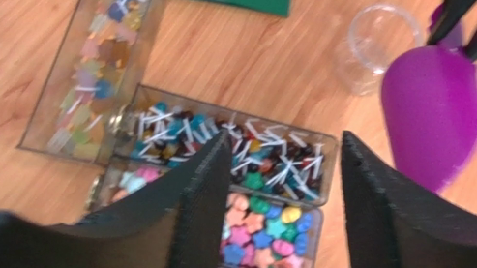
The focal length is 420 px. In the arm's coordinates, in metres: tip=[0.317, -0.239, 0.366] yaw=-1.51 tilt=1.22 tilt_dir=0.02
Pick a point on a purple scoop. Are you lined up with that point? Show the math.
Purple scoop: at (432, 105)
Going straight down, the gripper lands at: (251, 205)
Offset right in the image: about 0.077 m
Offset up in the image: about 0.029 m
Image right, in the arm's axes = (cos(yaw), sin(yaw)) = (cos(-1.51), sin(-1.51)) = (0.061, -0.998)
Image up, in the arm's axes = (-sin(yaw), cos(yaw)) = (0.998, 0.061)
Move = offset right * image right + offset up * image up = 0.077 * (0.061, -0.998) + 0.029 * (0.998, 0.061) = (0.034, -0.075) m
Goal = tip + move = (0.317, -0.239) + (0.034, -0.075) = (0.351, -0.314) m
Length of the move = sqrt(0.034^2 + (-0.075)^2) = 0.082 m
Lined up (within 0.02 m)? 0.082 >= 0.02, so no
